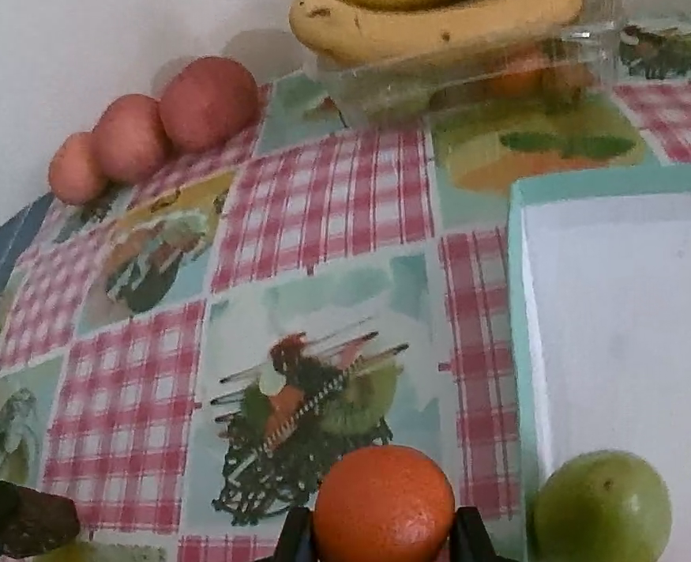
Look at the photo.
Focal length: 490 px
Tell me the distance from the camera to the spot at pixel (233, 179). Measure in centimetres. Roughly is fine. Answer in JSON. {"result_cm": 32}
Estimate depth: the spot at pixel (30, 247). Measure in centimetres. Roughly is fine. Answer in JSON. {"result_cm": 44}
By how much does the camera's distance to the spot at pixel (170, 144) exceed its distance to the spot at pixel (373, 125)? Measure in centimetres. Roughly is fine. Answer in JSON. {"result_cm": 9}
Give the depth of the spot at pixel (636, 32) relative to the camera. Measure in centimetres. Roughly is fine. Answer in JSON. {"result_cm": 29}
Say how far the spot at pixel (633, 298) is from the spot at pixel (636, 32). Measure in centimetres. Roughly is fine. Answer in JSON. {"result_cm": 27}
